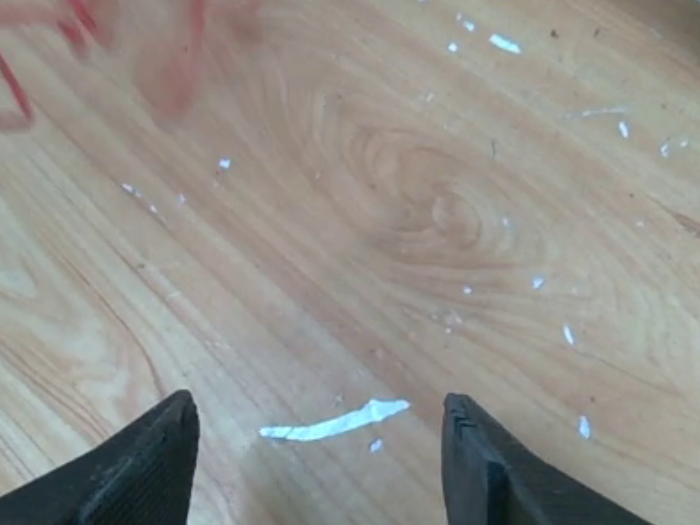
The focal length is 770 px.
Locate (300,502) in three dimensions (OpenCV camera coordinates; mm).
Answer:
(-11, 53, 166)

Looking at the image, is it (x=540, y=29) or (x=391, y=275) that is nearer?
(x=391, y=275)

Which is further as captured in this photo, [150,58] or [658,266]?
[150,58]

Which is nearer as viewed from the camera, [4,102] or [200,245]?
[200,245]

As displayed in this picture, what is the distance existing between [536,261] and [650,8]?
77 millimetres

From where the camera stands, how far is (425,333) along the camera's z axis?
0.177 m

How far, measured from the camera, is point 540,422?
0.547 ft

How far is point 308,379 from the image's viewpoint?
6.96 inches

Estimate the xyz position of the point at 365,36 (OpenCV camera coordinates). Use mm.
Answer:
(4, -60, 210)

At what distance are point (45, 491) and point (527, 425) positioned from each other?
107mm

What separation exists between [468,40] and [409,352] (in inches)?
3.38

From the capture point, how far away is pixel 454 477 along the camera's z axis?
0.130 meters

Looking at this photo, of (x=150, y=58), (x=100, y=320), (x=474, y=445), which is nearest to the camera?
(x=474, y=445)

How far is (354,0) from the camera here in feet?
0.704

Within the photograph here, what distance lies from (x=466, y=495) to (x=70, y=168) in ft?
0.466

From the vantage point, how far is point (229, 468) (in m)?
0.171

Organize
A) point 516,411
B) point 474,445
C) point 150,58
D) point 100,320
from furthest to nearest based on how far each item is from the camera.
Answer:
point 150,58 > point 100,320 > point 516,411 > point 474,445

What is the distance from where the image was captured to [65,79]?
21.7 centimetres

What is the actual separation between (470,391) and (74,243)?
0.351 feet

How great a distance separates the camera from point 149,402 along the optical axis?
0.179 m

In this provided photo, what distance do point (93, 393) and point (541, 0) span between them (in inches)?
6.00

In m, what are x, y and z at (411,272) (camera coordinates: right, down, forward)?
(0.015, 0.003, 0.183)

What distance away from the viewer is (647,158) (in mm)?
187
